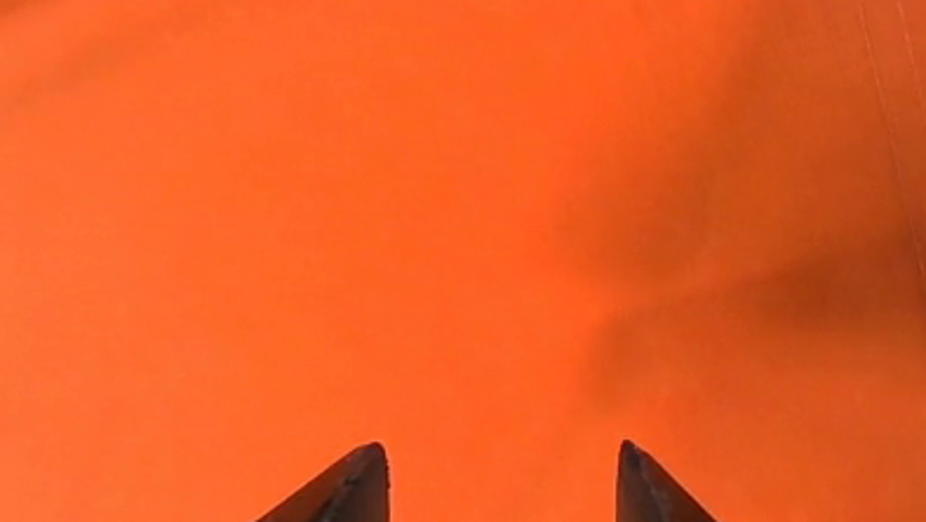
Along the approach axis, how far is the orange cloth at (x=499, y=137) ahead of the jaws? 65 millimeters.
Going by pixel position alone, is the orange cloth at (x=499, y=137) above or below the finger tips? Above.
